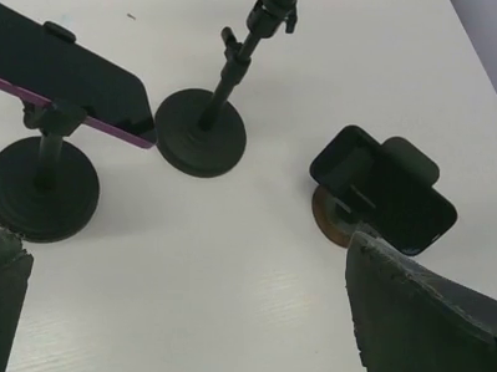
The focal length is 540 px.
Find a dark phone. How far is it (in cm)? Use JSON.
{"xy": [381, 192], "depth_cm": 57.0}
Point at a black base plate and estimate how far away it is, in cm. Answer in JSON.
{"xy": [202, 152], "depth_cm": 61.1}
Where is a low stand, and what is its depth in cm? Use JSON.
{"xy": [40, 179], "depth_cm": 51.7}
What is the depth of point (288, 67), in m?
0.728
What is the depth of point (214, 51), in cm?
69.7
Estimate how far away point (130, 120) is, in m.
0.389
